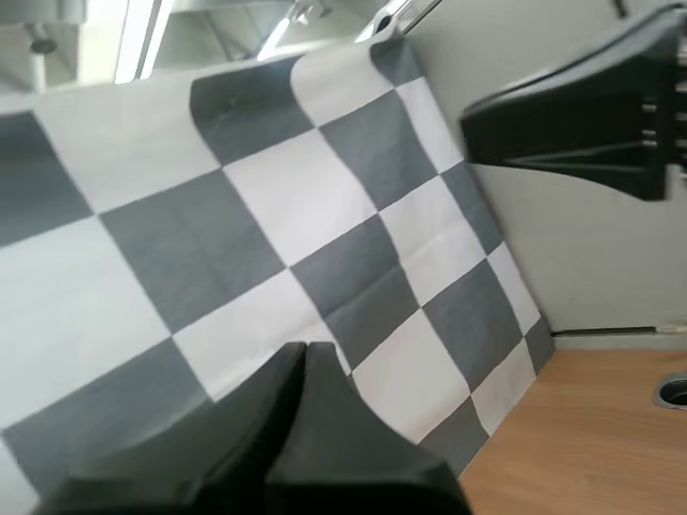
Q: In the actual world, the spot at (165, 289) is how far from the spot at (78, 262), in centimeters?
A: 8.5 cm
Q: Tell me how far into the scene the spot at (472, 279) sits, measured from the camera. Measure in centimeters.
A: 66.9 cm
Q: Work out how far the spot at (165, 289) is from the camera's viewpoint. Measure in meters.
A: 0.442 m
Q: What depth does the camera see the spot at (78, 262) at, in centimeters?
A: 41.1 cm
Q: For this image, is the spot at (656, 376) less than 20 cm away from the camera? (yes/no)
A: No
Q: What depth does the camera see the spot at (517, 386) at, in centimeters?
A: 68.6 cm
